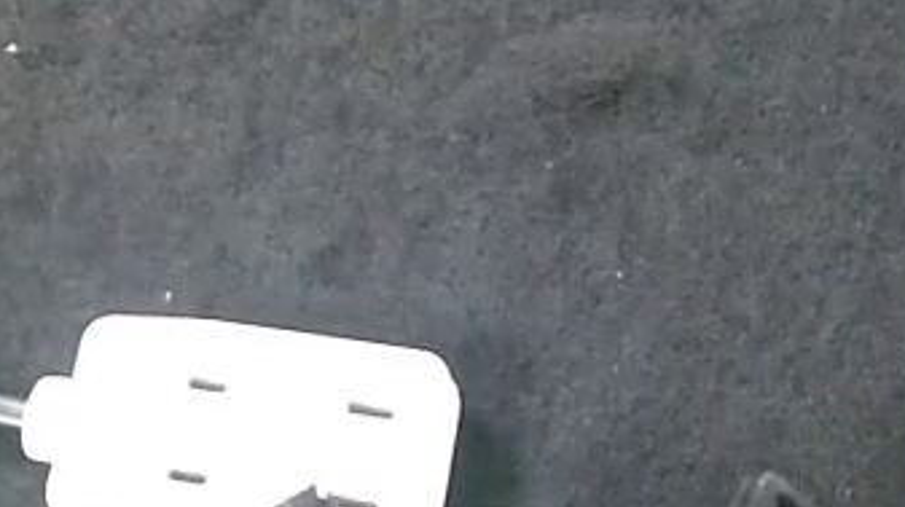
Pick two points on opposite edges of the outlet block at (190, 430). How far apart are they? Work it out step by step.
Physical size ≈ 5.8 cm
Endpoints: (29, 401), (449, 478)
Size in the image = √((449 − 29)² + (478 − 401)²) = 427 px
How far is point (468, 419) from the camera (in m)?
0.168
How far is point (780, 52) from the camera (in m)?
0.173
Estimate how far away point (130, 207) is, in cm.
18.0
